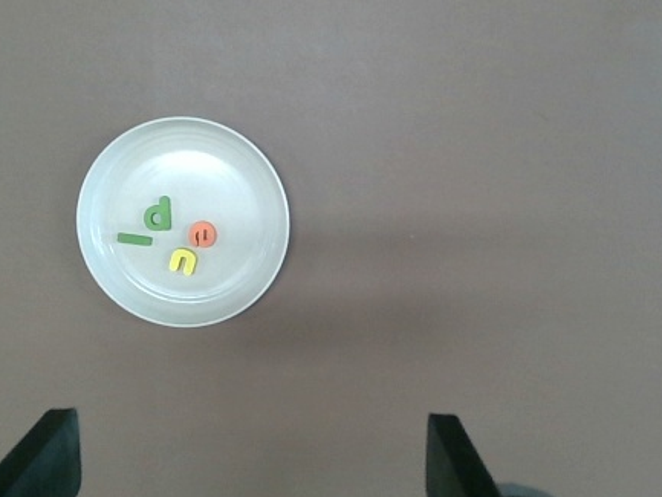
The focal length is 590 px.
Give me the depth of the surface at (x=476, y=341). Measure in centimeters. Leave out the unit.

60.8

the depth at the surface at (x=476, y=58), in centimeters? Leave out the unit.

55.3

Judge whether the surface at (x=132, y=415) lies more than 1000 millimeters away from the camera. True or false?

False

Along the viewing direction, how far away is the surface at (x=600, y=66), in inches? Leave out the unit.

22.1

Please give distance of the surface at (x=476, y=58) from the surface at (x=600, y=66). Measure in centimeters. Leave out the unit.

11.8

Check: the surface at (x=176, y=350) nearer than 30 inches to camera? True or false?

True

